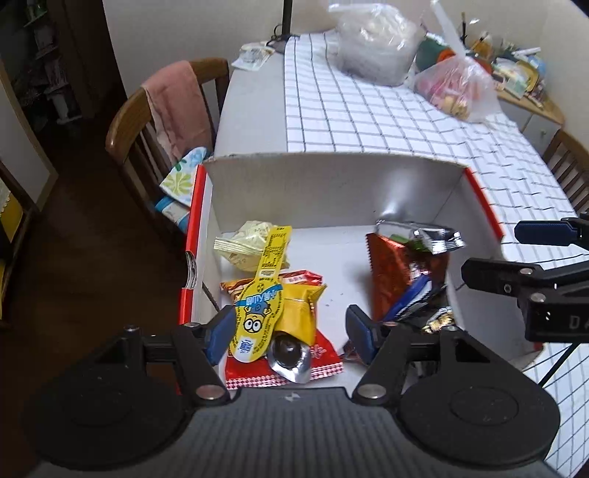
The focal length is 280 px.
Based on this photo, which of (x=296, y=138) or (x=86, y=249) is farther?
(x=86, y=249)

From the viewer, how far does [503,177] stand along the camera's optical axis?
1.351 ft

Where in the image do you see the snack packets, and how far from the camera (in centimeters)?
(272, 294), 21.6 centimeters

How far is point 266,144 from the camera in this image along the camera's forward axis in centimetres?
40.7

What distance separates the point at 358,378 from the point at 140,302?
1.018 m

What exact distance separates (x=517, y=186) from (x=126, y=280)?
4.447ft

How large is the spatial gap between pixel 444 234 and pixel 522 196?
369 mm

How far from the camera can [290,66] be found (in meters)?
0.562

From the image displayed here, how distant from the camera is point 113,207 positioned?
1.253 meters

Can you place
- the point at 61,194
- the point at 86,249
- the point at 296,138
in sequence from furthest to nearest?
the point at 61,194 > the point at 86,249 > the point at 296,138

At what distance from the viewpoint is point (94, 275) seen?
40.76 inches

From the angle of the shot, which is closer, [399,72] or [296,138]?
[296,138]

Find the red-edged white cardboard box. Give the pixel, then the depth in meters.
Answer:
[331, 184], 0.270 meters

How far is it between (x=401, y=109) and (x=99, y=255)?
1.341 m

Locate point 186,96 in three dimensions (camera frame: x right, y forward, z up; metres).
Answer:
(-0.260, 0.579, 0.369)

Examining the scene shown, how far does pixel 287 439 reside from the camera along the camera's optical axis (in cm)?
4.5

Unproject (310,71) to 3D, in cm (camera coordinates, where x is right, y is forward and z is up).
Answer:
(4.7, 57.4, 42.3)

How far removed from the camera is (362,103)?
0.499 meters

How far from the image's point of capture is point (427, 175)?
26.3 centimetres
